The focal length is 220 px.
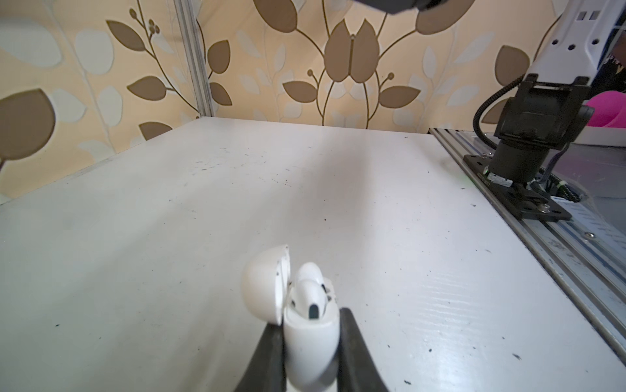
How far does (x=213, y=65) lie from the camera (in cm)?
69.4

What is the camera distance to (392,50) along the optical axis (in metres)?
0.59

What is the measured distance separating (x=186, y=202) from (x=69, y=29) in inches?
15.17

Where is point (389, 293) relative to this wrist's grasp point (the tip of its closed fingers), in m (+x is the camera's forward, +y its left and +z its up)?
(0.116, -0.074, -0.038)

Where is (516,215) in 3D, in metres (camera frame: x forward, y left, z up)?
(0.306, -0.285, -0.027)

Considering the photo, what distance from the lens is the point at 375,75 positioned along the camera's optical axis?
62.2 cm

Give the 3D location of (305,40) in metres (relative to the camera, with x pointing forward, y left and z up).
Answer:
(0.615, 0.021, 0.404)

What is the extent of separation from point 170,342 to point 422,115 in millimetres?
724

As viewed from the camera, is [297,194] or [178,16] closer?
[297,194]

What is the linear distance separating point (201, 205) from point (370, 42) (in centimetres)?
57.7

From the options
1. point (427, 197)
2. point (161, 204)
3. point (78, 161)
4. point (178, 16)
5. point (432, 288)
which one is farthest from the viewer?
point (178, 16)

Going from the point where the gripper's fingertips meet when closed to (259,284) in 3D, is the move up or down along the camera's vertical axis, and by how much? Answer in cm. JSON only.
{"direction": "up", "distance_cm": 2.1}

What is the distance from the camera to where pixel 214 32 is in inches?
25.52

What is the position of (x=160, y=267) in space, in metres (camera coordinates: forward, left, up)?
(0.230, 0.161, -0.071)

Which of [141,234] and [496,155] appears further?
[496,155]

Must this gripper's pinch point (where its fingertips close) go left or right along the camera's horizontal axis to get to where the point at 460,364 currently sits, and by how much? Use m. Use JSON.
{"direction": "right", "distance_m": 0.112}

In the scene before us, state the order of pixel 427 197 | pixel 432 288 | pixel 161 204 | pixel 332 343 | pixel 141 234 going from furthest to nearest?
pixel 427 197
pixel 161 204
pixel 141 234
pixel 432 288
pixel 332 343

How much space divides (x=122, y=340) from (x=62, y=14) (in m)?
0.53

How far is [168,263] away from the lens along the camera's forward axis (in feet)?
0.77

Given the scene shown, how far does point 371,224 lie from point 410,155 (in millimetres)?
257

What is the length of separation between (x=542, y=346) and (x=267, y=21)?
0.78 m

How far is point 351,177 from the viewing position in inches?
15.59

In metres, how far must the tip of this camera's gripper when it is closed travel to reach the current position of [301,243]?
0.17

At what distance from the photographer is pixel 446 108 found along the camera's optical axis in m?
0.63

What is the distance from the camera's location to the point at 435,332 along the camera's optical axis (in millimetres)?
182

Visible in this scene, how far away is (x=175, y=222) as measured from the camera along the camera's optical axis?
28.6cm

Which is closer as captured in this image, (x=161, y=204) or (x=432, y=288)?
(x=432, y=288)
